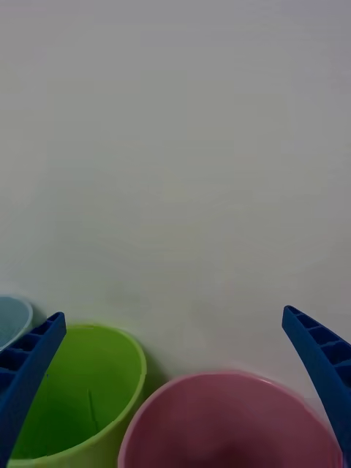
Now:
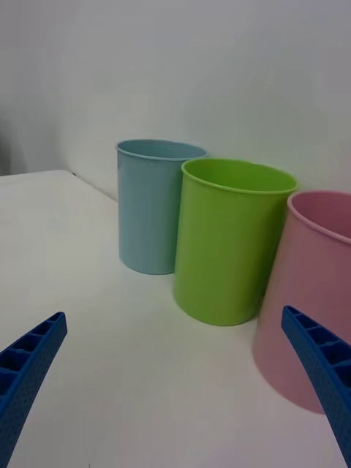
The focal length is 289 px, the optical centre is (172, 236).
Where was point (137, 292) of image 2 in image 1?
out of view
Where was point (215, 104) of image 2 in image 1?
[27, 248]
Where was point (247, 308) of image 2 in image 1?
out of view
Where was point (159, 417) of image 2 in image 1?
out of view
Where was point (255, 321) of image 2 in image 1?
out of view
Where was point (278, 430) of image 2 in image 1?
out of view
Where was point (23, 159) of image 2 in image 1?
out of view
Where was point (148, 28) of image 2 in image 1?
out of view
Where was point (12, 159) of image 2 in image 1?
out of view
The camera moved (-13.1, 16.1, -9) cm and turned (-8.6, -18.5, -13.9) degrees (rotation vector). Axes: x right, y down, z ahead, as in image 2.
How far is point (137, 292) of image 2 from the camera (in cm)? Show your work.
Same point in image 1: out of view, so can't triangulate
Depth ≈ 49.7 cm
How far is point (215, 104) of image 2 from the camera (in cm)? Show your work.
Same point in image 1: (27, 248)
Lens distortion: small
With the camera's turn undone = (27, 248) rotated by (8.6, 18.5, 13.9) degrees = (135, 184)
Disparity in x = 135 − 215 = -80 px
Pixels from centre = 135 − 172 = -37 px
Depth = (focal length × move right − pixels from centre × move ahead) ÷ disparity = (289 × (-13.1) − (-37) × (-9)) ÷ (-80) = (-3785.9 − 333) ÷ (-80) = -4118.9 ÷ (-80) = 51.5 cm
